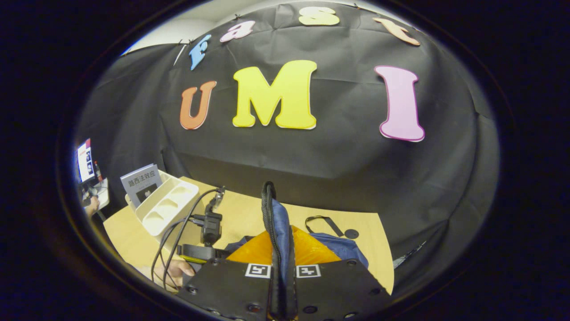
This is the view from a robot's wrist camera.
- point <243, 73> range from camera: 47.0 cm.
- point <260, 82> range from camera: 46.3 cm.
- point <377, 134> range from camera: 37.2 cm.
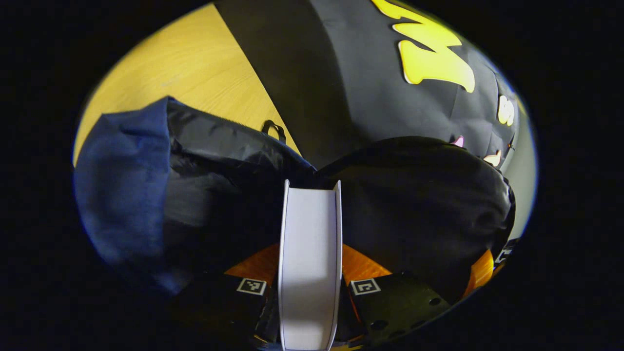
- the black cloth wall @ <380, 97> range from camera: 31.5 cm.
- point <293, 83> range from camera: 30.6 cm.
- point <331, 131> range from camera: 43.1 cm.
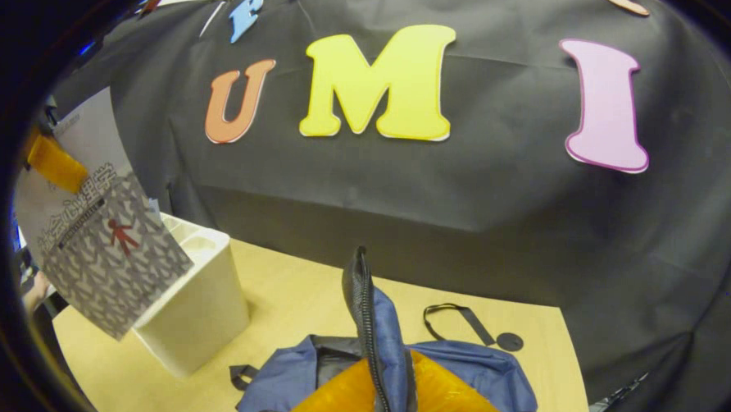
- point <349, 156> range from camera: 55.1 cm.
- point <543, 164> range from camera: 36.8 cm.
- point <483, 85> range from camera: 39.8 cm.
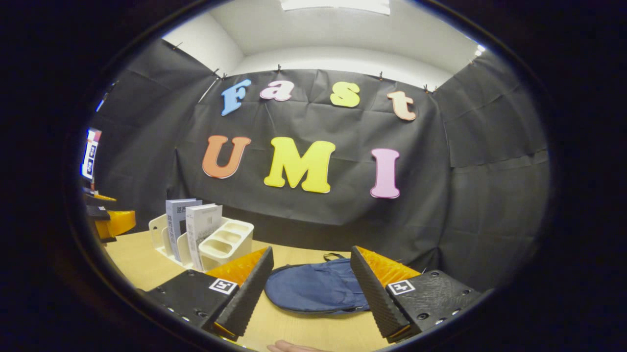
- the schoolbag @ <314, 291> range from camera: 34.1 cm.
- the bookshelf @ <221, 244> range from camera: 36.1 cm.
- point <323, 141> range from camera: 82.7 cm.
